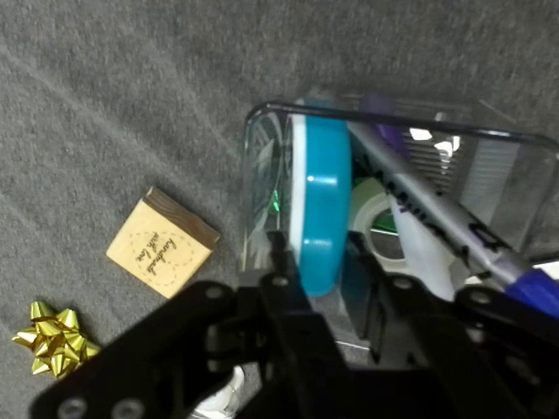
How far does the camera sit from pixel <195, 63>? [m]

Somewhere near 0.236 meters.

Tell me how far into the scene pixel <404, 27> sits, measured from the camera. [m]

The depth is 0.212 meters.

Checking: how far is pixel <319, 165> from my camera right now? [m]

Maybe 0.158 meters.

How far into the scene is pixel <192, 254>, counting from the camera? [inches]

Looks like 10.5 inches.

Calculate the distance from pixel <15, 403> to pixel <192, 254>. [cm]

I get 31.5 centimeters.

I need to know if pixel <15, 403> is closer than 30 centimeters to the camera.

No

